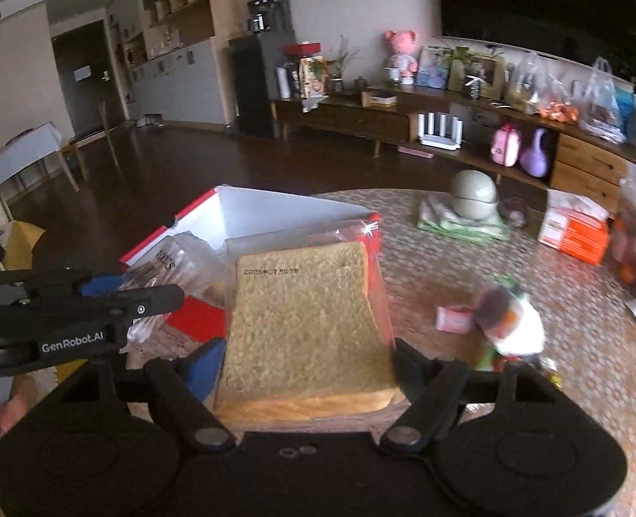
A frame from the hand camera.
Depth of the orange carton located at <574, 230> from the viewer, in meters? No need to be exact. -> 0.42 m.
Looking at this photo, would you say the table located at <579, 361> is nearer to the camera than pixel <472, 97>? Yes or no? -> Yes.
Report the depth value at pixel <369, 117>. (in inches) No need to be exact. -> 71 in.
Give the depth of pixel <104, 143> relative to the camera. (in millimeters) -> 3382 mm.
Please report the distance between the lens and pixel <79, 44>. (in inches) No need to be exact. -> 124 in.
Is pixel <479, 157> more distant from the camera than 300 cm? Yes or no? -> No.
